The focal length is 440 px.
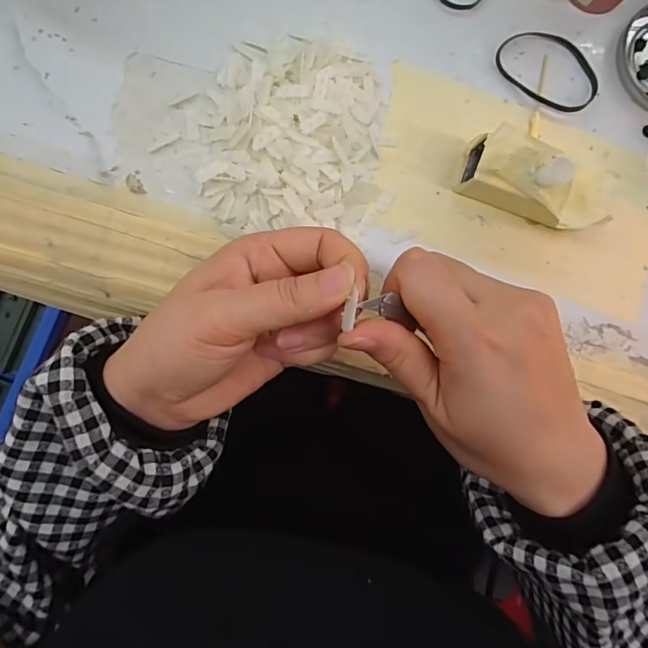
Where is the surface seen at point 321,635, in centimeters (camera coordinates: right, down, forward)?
(-0.1, 18.6, 30.1)

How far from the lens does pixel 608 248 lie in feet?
0.942

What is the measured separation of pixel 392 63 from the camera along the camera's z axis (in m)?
0.267

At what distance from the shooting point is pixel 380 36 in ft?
0.874

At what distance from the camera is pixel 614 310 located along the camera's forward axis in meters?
0.291

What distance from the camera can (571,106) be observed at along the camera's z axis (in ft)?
0.890

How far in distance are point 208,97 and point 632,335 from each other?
0.310m

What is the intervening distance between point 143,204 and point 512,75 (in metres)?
0.252

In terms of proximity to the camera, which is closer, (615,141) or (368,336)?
(368,336)

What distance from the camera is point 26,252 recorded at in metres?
0.253

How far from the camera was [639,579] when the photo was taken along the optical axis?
0.191m

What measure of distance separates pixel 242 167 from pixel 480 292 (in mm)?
153

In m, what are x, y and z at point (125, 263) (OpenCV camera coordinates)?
(-0.115, -0.036, 0.256)

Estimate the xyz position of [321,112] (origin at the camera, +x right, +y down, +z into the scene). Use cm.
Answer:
(-0.1, -12.4, 24.3)

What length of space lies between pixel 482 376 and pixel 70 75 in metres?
0.286

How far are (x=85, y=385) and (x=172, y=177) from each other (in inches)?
5.19

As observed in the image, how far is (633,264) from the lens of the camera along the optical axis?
29.0 cm

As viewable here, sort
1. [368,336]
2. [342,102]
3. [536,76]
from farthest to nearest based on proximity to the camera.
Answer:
[536,76] → [342,102] → [368,336]

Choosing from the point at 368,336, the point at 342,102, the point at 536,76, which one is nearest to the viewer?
the point at 368,336

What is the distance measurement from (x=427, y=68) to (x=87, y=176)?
0.736 ft

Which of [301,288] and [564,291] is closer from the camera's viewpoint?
[301,288]

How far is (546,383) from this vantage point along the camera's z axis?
0.187 meters
